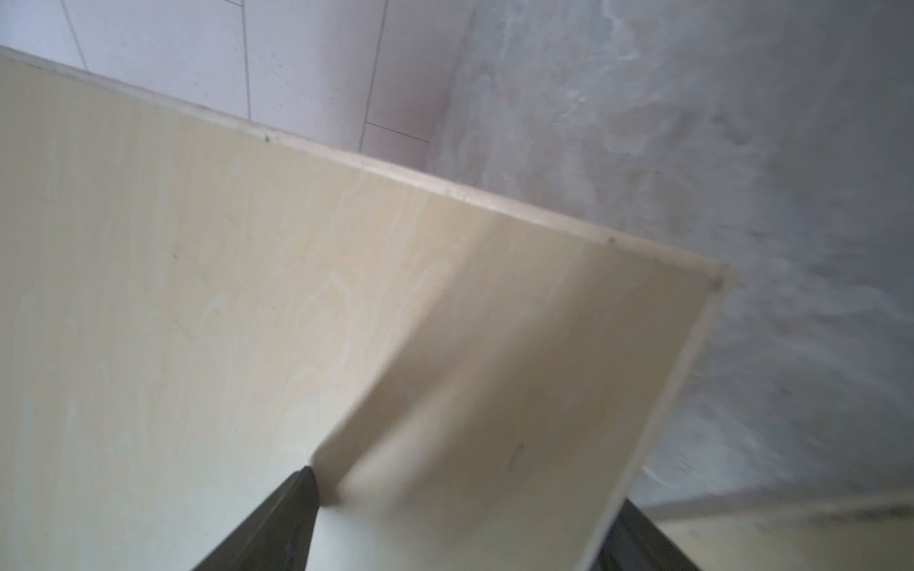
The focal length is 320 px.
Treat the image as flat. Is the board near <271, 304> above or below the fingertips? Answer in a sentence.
The board near <271, 304> appears above the fingertips in the image.
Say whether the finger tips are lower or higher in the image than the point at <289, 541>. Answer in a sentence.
The finger tips are higher in the image.
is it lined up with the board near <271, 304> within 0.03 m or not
nope
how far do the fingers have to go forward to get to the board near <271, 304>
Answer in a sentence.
Counting only the direction the gripper points, the board near <271, 304> is ahead of the jaw tips by 14 mm.
